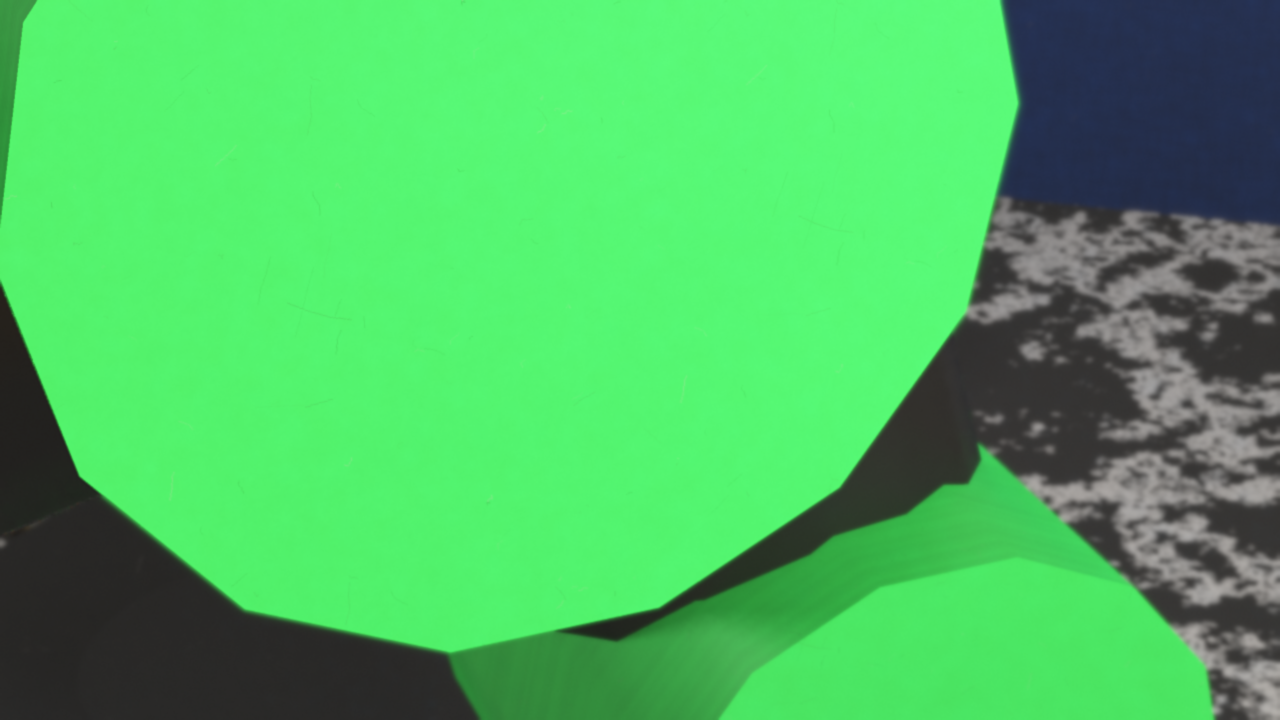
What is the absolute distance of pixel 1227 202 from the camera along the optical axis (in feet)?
4.399

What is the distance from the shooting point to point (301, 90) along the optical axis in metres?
0.250

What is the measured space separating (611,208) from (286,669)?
1.752ft

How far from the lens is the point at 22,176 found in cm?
24.4

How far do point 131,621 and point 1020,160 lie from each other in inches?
26.75

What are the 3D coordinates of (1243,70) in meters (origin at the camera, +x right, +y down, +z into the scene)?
(0.290, -0.139, 1.310)

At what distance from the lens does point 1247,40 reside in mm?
1303

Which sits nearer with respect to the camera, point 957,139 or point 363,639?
point 957,139

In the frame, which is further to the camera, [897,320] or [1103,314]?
[1103,314]

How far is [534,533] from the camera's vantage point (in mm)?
279

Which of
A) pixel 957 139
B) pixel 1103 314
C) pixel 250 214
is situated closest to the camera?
pixel 250 214

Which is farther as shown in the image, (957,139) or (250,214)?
(957,139)

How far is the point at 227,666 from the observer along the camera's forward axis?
0.784m

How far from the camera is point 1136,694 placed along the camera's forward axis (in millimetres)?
435

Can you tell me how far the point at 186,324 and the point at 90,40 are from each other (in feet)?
0.097

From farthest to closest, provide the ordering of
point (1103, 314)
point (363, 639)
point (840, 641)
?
point (1103, 314) → point (363, 639) → point (840, 641)

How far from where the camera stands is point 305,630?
800 millimetres

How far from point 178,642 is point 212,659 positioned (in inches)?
0.59

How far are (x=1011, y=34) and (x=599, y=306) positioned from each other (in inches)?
43.20

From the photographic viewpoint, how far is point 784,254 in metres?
0.276

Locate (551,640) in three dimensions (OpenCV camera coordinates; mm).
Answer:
(-15, 46, 452)

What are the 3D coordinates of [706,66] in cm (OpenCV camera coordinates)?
(0.6, -2.8, 26.4)

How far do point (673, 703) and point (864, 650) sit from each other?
0.031 metres
